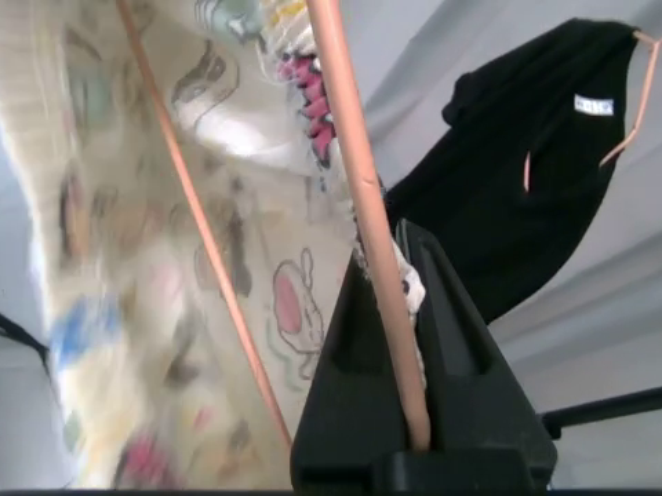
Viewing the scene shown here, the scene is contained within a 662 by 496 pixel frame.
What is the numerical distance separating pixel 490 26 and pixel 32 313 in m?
1.38

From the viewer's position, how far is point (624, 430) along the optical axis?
119.5 cm

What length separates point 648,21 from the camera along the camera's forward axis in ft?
3.09

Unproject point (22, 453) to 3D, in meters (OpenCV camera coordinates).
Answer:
(-0.449, 0.301, 0.665)

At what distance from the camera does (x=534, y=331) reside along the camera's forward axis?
52.05 inches

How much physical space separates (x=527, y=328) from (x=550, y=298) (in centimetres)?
13.7

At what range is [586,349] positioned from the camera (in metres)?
1.22

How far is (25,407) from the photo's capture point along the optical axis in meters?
0.70

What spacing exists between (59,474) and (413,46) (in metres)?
1.42

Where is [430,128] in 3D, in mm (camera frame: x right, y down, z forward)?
(344, -411, 1516)

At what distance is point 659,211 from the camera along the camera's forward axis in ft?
3.29

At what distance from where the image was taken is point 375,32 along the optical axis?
5.179ft

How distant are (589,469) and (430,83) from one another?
1326mm

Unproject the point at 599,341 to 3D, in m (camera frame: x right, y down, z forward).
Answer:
(0.742, 0.258, 1.184)

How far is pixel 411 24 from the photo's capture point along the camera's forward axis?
56.10 inches

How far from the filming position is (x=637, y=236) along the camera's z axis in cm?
105.0
